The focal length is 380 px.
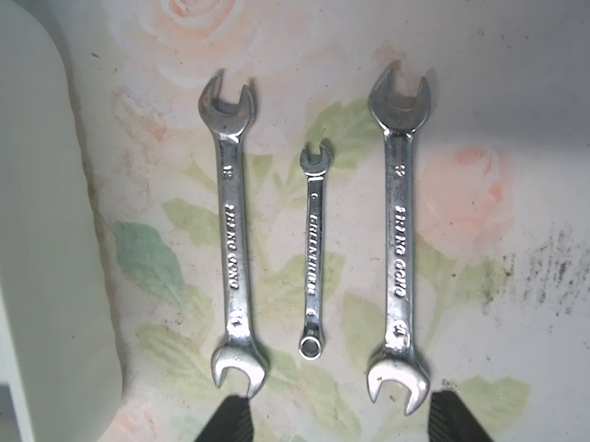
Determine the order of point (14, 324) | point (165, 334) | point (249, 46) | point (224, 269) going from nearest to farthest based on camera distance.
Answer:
point (14, 324) < point (249, 46) < point (224, 269) < point (165, 334)

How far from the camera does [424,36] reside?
156 millimetres

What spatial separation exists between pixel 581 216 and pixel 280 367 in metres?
0.157

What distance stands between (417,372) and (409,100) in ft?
0.388

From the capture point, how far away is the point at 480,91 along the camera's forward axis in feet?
0.510

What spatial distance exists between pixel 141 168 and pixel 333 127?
0.333 feet

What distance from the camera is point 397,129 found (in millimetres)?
166

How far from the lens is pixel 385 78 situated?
0.530 feet

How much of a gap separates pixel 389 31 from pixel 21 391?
195 millimetres

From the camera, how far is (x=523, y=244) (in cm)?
16.4

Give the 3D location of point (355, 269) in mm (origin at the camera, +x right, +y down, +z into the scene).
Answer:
(31, 21, 187)

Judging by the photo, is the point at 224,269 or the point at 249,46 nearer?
the point at 249,46

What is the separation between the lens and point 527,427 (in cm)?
18.1

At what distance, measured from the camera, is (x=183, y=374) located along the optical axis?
224 mm

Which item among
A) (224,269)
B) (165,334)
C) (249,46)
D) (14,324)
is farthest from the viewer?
(165,334)

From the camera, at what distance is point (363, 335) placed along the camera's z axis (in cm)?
19.3

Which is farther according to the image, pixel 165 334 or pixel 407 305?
pixel 165 334

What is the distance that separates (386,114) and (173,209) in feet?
0.382

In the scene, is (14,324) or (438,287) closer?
(14,324)

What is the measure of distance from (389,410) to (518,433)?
61 millimetres

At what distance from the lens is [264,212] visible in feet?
0.630

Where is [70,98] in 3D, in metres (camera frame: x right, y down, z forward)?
(-0.114, -0.060, 0.204)

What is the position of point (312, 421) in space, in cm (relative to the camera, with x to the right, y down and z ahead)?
(1.1, 9.6, 21.0)
